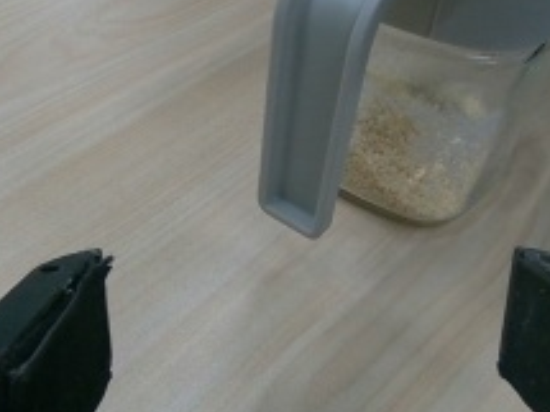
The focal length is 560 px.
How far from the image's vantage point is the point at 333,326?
163 millimetres

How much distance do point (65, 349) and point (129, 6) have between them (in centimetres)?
24.0

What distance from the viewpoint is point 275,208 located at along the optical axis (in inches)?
6.07

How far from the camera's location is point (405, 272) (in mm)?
177

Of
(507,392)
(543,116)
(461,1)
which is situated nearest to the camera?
(461,1)

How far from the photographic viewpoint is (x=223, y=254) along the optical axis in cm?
17.9

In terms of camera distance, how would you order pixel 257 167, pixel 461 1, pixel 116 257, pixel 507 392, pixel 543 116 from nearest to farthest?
1. pixel 461 1
2. pixel 507 392
3. pixel 116 257
4. pixel 257 167
5. pixel 543 116

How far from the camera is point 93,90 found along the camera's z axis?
232 millimetres

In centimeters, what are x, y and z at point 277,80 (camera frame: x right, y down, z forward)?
(0.0, -2.9, 13.2)

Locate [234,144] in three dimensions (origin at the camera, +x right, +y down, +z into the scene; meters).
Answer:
(-0.016, -0.023, 0.214)

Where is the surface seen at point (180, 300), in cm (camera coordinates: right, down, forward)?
(-2.9, 2.9, 16.6)

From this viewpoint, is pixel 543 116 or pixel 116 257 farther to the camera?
pixel 543 116

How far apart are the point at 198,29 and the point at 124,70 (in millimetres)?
45

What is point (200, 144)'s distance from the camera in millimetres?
213

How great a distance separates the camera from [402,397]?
0.488 ft

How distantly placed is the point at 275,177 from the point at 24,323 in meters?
0.09

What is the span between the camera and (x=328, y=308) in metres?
0.17

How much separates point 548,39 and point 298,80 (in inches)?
2.58

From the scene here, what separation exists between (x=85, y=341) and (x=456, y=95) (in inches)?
4.84

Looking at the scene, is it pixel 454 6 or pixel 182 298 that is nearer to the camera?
pixel 454 6

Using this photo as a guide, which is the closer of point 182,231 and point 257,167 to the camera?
point 182,231

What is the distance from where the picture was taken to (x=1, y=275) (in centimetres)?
16.9

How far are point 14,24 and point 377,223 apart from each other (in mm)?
197
